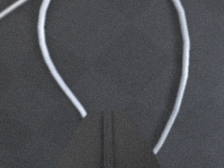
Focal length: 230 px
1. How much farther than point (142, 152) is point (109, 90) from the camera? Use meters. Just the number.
0.081
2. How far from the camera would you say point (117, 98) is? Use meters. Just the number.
0.162
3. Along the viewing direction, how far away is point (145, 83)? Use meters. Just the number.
0.156
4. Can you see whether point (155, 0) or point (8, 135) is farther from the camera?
point (8, 135)
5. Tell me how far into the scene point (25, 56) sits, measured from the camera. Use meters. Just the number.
0.148
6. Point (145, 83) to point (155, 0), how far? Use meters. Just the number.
0.056
